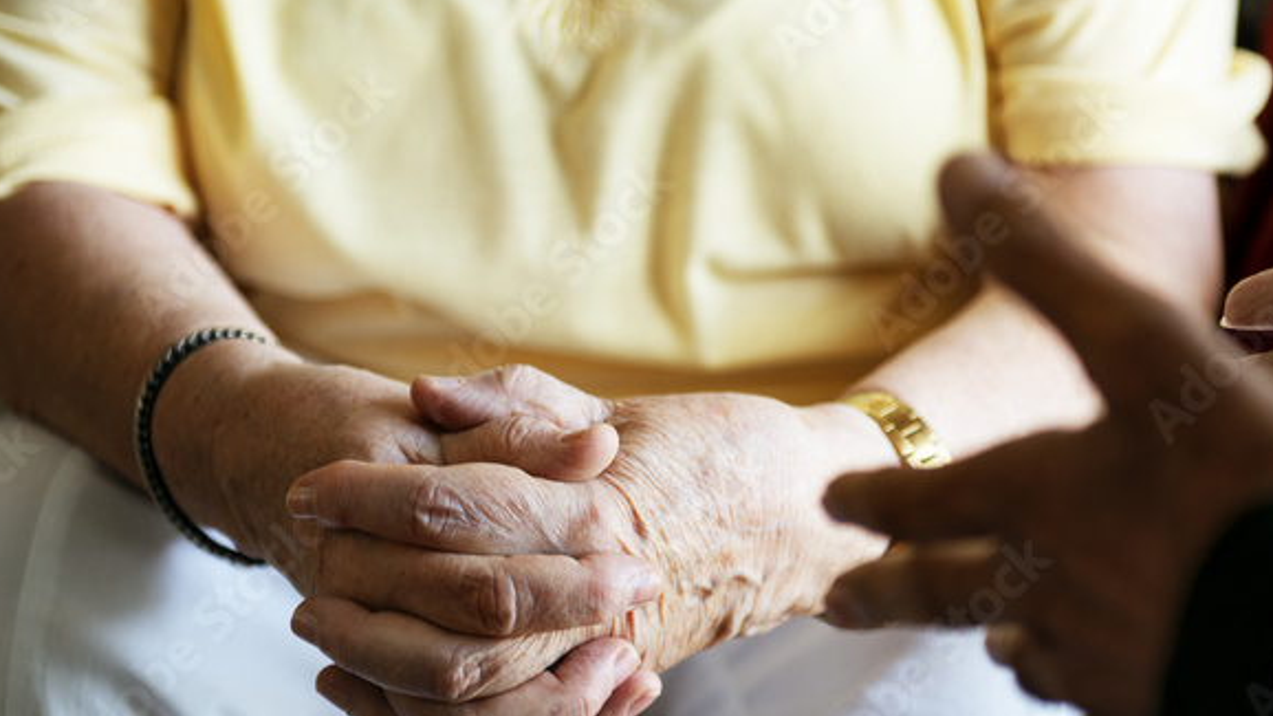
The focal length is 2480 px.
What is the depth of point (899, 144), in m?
0.765
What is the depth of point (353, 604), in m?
0.670
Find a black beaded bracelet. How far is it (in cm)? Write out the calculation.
Pixel: (146, 439)
Opposite edges: (179, 340), (186, 536)
Size in pixels = √((186 − 179)² + (536 − 340)²) = 196 px
Physical size ≈ 5.8 cm
Depth = focal length × physical size / size in pixels = 2480 × 5.8 / 196 = 73.4 cm
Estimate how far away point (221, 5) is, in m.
0.787
